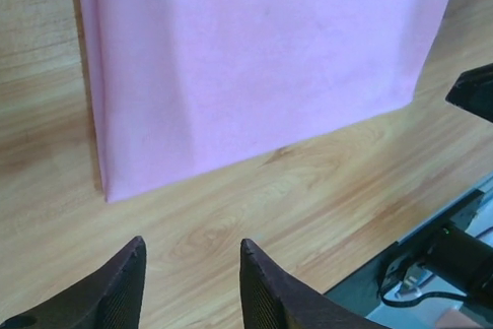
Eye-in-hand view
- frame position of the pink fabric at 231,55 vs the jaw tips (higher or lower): higher
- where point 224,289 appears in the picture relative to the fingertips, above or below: below
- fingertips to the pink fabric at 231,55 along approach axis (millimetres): 82
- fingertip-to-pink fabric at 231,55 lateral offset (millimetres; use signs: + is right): 17
